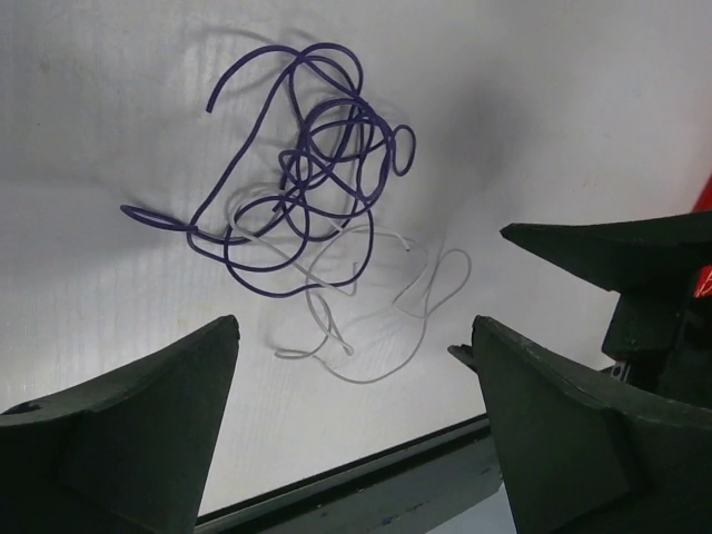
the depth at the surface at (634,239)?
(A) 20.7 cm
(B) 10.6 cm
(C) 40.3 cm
A
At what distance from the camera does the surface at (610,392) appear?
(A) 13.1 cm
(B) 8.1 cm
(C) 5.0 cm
B
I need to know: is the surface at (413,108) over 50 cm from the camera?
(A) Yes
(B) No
B
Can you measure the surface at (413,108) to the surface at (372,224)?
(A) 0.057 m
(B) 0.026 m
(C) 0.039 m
A
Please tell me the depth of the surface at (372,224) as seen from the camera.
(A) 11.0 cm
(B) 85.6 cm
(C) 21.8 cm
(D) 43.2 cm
C
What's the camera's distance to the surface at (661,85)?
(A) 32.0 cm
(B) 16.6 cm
A
